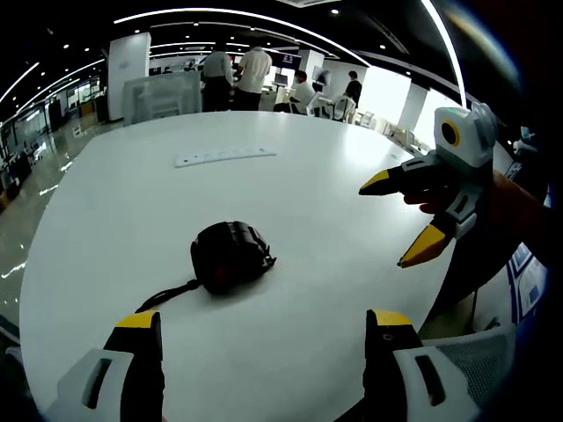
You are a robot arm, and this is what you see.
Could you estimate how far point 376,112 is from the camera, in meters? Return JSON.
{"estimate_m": 3.613}
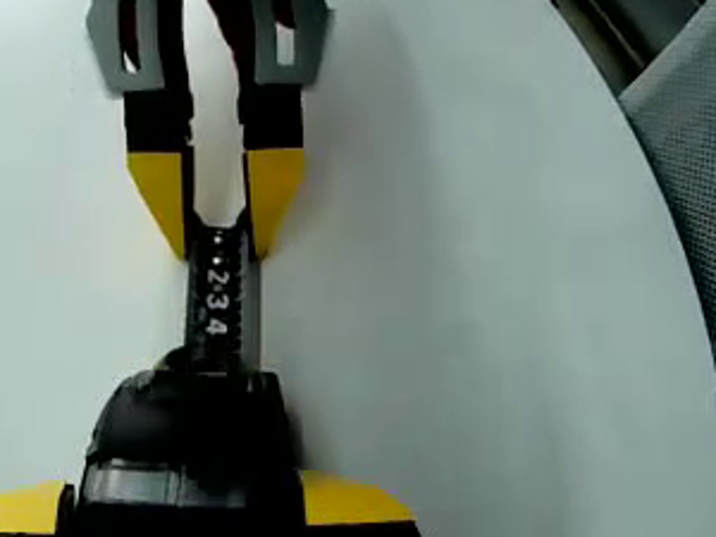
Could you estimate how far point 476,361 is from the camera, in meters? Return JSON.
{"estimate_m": 0.196}
